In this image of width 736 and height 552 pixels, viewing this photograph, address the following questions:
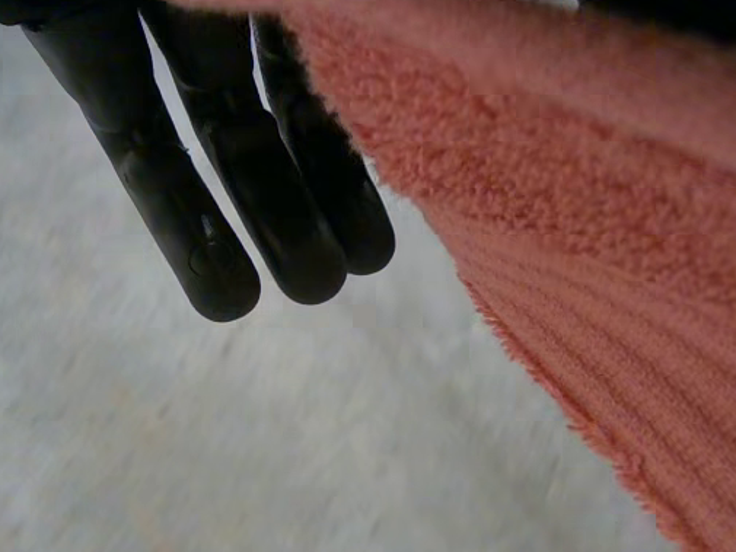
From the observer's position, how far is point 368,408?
69.0 centimetres

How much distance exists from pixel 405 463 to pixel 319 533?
0.408 feet

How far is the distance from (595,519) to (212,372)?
486 mm

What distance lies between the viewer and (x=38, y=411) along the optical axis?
68.8 cm

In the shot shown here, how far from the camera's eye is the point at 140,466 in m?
0.656

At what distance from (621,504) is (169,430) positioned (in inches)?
21.08

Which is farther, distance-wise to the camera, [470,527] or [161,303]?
[161,303]

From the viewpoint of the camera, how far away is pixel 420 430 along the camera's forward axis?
2.220 ft

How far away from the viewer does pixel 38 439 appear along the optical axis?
67.2cm

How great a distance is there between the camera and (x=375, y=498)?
639mm

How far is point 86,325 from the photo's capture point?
0.743 m

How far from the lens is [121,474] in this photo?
65.3 centimetres

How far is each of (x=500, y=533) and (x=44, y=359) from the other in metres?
0.595

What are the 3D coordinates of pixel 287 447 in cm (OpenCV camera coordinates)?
(-9.5, 20.3, 66.7)

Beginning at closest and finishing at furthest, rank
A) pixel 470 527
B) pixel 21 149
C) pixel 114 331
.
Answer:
pixel 470 527
pixel 114 331
pixel 21 149

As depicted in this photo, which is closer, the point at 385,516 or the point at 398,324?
the point at 385,516

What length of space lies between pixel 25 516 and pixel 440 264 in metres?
0.584

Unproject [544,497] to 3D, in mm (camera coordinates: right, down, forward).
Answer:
(203, 255, 638)

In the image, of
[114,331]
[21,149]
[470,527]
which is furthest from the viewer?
[21,149]

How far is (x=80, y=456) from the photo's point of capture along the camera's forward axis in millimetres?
662

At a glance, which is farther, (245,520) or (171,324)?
(171,324)

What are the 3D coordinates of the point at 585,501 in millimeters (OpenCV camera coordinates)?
(249, 259, 635)

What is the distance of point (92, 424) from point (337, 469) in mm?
301
